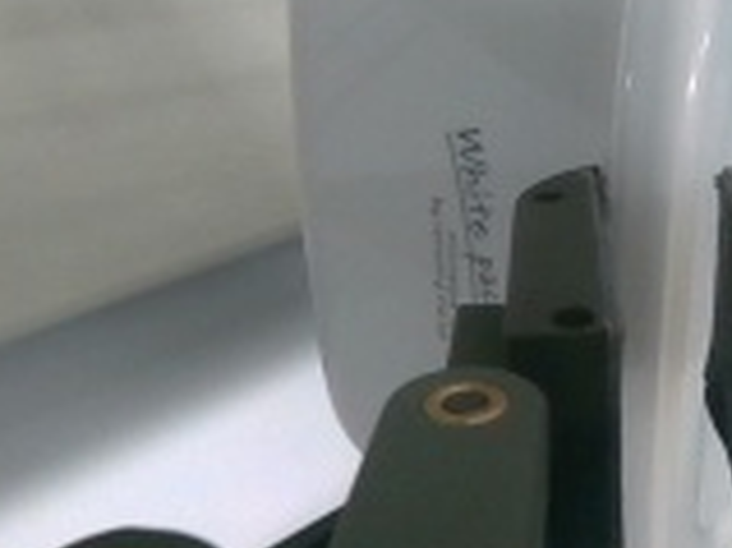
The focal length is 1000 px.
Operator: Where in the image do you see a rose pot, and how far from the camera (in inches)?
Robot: I don't see the rose pot anywhere in the frame.
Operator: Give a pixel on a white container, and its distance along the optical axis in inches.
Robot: 633,103, 4.3 inches
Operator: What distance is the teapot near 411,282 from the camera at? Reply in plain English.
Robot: I can't find the teapot in this picture.
